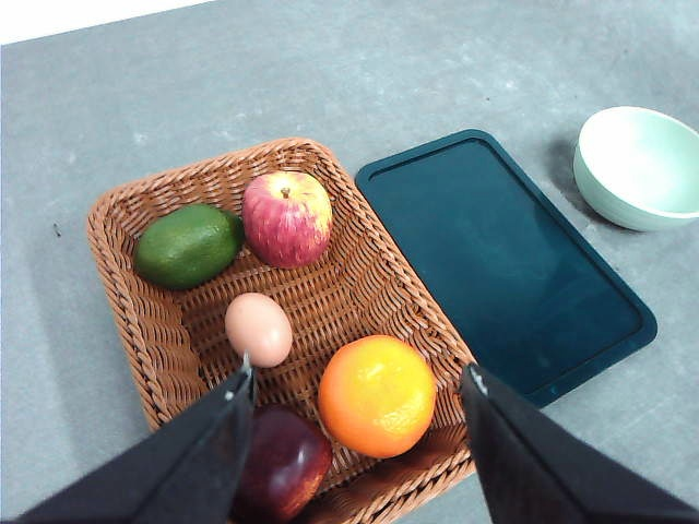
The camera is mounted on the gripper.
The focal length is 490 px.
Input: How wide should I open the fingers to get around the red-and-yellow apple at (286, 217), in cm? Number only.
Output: 6.8
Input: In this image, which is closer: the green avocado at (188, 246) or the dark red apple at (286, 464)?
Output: dark red apple
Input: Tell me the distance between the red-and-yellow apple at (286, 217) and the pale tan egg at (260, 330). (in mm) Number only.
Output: 83
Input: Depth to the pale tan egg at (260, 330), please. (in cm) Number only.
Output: 34.5
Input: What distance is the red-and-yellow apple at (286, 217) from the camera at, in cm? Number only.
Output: 36.3
